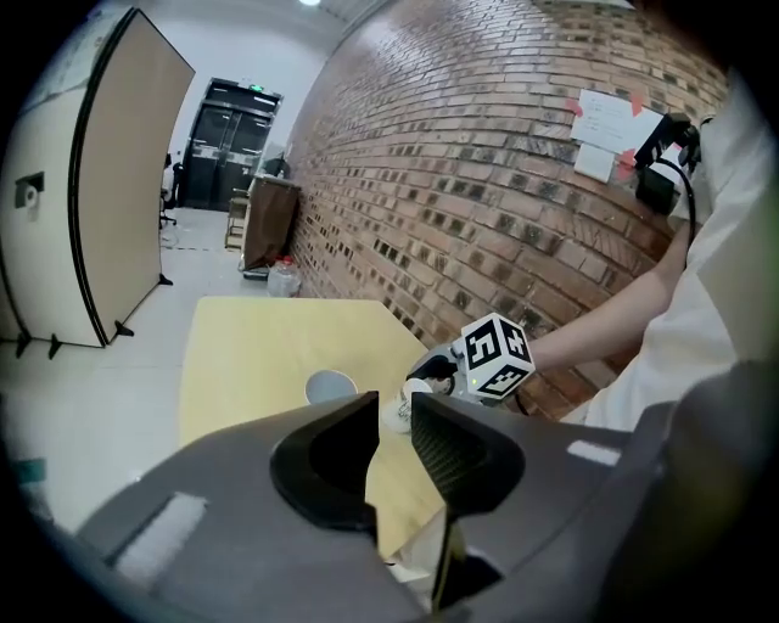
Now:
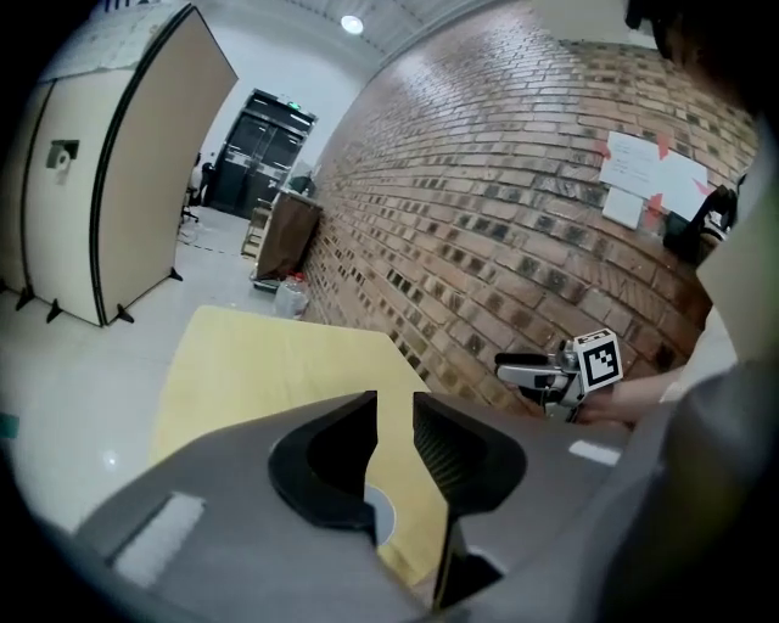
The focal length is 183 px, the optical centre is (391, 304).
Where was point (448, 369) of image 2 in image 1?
[440, 325]
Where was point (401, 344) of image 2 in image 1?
[394, 309]
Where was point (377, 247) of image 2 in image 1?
[361, 219]
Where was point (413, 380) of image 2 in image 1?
[410, 342]
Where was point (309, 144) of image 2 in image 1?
[278, 124]
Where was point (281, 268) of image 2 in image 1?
[269, 254]
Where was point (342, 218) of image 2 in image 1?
[322, 195]
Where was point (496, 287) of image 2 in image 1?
[477, 245]
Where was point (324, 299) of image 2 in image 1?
[316, 278]
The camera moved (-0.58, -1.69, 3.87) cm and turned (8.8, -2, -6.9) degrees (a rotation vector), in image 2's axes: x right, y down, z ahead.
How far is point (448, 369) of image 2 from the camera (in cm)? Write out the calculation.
Match in image 1: (440, 325)
Lens distortion: small
Without the rotation = (440, 325) rotated by (-8.8, 2, 6.9) degrees = (444, 361)
Parallax in y = 361 - 369 = -8 px, too small to triangulate
Depth ~ 50.3 cm
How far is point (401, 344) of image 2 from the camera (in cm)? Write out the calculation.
Match in image 1: (394, 309)
Lens distortion: small
Without the rotation = (394, 309) rotated by (-8.8, 2, 6.9) degrees = (398, 338)
Parallax in y = 338 - 344 = -6 px, too small to triangulate
Depth ~ 65.5 cm
